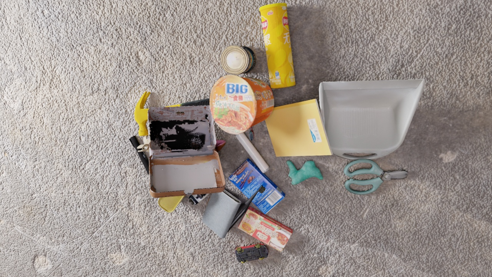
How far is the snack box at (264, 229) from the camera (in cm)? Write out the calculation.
Edge pixels: (243, 217), (287, 241)
Actual size ≈ 15.6 cm
Apparent size = sqrt((287 - 243)^2 + (241 - 217)^2) = 50 px
Focal length ≈ 350 px
Distance = focal length * actual size / apparent size = 350 * 15.6 / 50 = 109.2 cm
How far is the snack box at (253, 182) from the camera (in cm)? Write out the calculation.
Edge pixels: (238, 168), (276, 205)
Actual size ≈ 15.8 cm
Apparent size = sqrt((276 - 238)^2 + (205 - 168)^2) = 53 px
Distance = focal length * actual size / apparent size = 350 * 15.8 / 53 = 104.3 cm
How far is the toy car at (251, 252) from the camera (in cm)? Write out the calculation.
Edge pixels: (235, 255), (268, 249)
Actual size ≈ 10.4 cm
Apparent size = sqrt((268 - 235)^2 + (255 - 249)^2) = 34 px
Distance = focal length * actual size / apparent size = 350 * 10.4 / 34 = 107.1 cm
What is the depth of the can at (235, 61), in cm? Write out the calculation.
Edge pixels: (220, 60), (255, 60)
Actual size ≈ 9.3 cm
Apparent size = 255 - 220 = 35 px
Distance = focal length * actual size / apparent size = 350 * 9.3 / 35 = 93.0 cm
